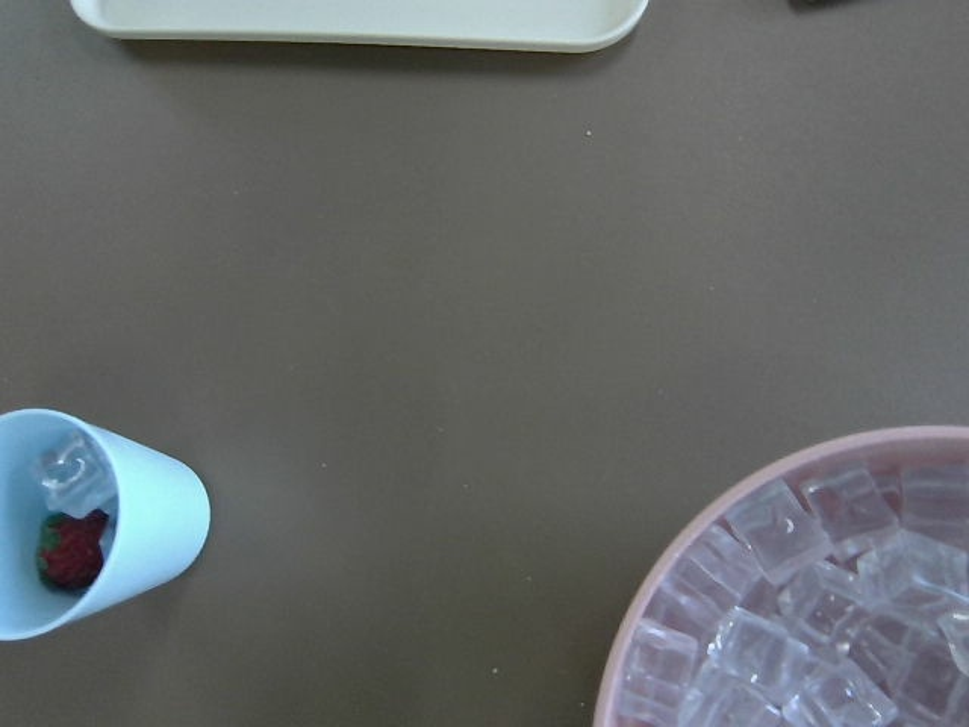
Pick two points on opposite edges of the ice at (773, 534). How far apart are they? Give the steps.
Physical span ≈ 2.1 cm
Opposite edges: (752, 550), (805, 512)
Apparent span = sqrt((805 - 752)^2 + (550 - 512)^2) = 65 px
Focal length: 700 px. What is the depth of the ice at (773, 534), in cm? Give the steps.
Depth = focal length * physical span / apparent span = 700 * 2.1 / 65 = 22.6 cm
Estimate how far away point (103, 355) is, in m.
0.337
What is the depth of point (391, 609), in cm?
29.8
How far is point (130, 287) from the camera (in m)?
0.343
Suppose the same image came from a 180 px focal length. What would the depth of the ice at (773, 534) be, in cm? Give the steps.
Depth = focal length * physical span / apparent span = 180 * 2.1 / 65 = 5.8 cm
